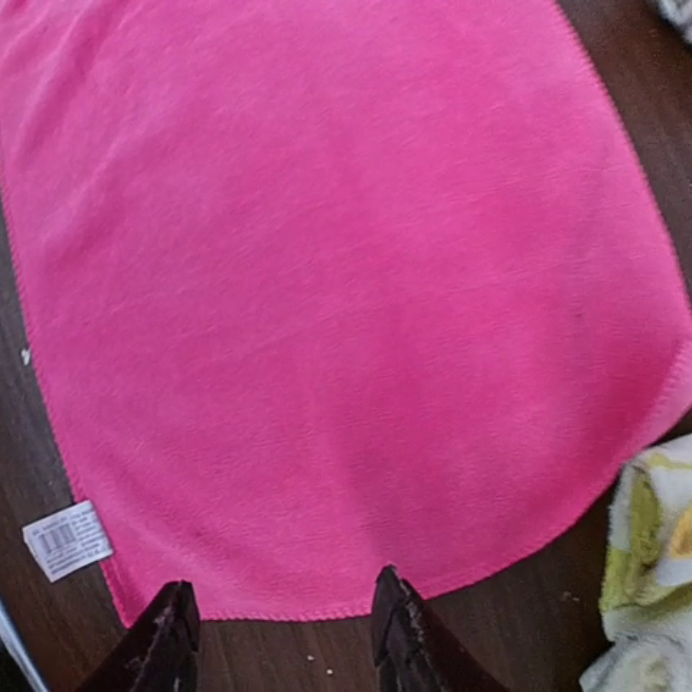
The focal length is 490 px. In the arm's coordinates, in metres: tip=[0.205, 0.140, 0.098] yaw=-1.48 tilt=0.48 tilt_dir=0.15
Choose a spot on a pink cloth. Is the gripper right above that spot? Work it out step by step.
Pink cloth: at (355, 302)
Spot straight below the gripper: (293, 497)
Gap right in the image ≈ 0.025 m
Gap up in the image ≈ 0.076 m
Image right, in the arm's axes = (cos(yaw), sin(yaw)) = (cos(-1.48), sin(-1.48)) = (0.091, -0.996)
Image up, in the arm's axes = (-sin(yaw), cos(yaw)) = (0.996, 0.091)
Move = gap right × image right + gap up × image up = 0.025 × (0.091, -0.996) + 0.076 × (0.996, 0.091) = (0.078, -0.018) m
Goal = tip + move = (0.205, 0.140) + (0.078, -0.018) = (0.283, 0.122) m
Length of the move = √(0.078² + (-0.018)²) = 0.080 m
Lined up (within 0.02 m)? 0.080 ≥ 0.02, so no
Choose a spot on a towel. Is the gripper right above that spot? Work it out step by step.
Towel: at (666, 597)
Spot straight below the gripper: (293, 497)
Gap right in the image ≈ 0.162 m
Gap up in the image ≈ -0.055 m
Image right, in the arm's axes = (cos(yaw), sin(yaw)) = (cos(-1.48), sin(-1.48)) = (0.091, -0.996)
Image up, in the arm's axes = (-sin(yaw), cos(yaw)) = (0.996, 0.091)
Move = gap right × image right + gap up × image up = 0.162 × (0.091, -0.996) + (-0.055) × (0.996, 0.091) = (-0.040, -0.166) m
Goal = tip + move = (0.205, 0.140) + (-0.040, -0.166) = (0.165, -0.026) m
Length of the move = √((-0.040)² + (-0.166)²) = 0.171 m
Lined up (within 0.02 m)? 0.171 ≥ 0.02, so no
